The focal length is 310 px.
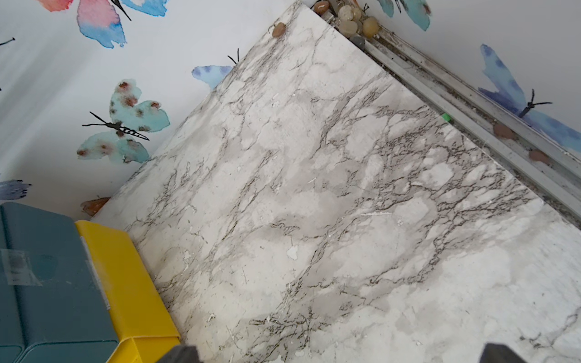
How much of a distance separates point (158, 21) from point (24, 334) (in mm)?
366

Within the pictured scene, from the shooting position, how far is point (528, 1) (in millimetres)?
202

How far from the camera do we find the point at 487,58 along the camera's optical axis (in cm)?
28.7

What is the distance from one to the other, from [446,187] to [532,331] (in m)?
0.13

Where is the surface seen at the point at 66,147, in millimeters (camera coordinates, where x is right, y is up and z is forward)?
(-334, 47, 515)

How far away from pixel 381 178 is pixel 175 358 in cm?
26.8

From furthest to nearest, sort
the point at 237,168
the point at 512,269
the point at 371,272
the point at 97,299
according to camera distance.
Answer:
the point at 237,168, the point at 97,299, the point at 371,272, the point at 512,269

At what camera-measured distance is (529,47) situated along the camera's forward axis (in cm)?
23.1

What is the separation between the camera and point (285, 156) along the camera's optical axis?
0.40m

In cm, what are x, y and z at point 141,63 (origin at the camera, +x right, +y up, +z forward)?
(-20.9, 15.8, 47.9)

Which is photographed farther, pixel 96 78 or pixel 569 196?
pixel 96 78

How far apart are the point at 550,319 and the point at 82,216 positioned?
2.273 feet

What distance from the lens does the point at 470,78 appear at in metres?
0.34

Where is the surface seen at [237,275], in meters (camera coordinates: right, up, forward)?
(-0.060, -0.106, 0.377)

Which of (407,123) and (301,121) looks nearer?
(407,123)

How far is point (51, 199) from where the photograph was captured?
55.9 centimetres

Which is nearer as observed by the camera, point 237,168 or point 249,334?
point 249,334

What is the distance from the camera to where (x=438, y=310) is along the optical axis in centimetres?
24.9

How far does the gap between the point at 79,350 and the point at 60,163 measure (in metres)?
0.33

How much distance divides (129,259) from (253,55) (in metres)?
0.33

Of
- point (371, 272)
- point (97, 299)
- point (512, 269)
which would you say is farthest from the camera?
point (97, 299)

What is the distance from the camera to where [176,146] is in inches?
20.87

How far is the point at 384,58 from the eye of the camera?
0.41 metres
